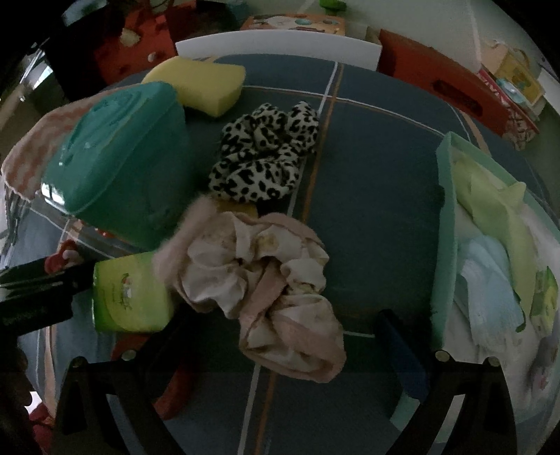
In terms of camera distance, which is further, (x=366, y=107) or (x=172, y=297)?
(x=366, y=107)

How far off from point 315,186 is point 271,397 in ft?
0.432

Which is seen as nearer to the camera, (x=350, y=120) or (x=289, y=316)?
(x=289, y=316)

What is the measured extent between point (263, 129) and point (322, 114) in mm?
82

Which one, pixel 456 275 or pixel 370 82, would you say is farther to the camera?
pixel 370 82

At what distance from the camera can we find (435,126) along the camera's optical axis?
176 mm

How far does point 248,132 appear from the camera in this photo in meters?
0.119

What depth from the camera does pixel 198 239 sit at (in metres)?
0.082

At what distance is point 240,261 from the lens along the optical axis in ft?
0.294

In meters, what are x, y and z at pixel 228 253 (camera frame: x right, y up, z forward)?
(-0.022, -0.003, 0.085)

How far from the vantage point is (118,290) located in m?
0.092

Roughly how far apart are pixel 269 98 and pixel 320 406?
0.255m

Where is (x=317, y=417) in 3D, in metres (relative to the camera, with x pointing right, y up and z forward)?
(0.018, -0.094, 0.090)

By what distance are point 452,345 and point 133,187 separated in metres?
0.197

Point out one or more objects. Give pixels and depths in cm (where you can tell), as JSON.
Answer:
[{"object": "yellow sponge", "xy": [199, 83], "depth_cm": 13.4}, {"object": "teal bin", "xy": [442, 228], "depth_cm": 11.9}, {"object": "small green pack", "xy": [129, 294], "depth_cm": 9.1}, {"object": "leopard-print scrunchie", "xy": [263, 154], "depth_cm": 12.5}, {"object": "teal wipes pack", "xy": [118, 157], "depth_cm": 5.9}, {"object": "white board", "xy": [280, 46]}]

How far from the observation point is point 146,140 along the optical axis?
0.225 feet

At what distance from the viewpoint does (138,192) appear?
7.8 cm

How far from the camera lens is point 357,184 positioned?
0.458ft
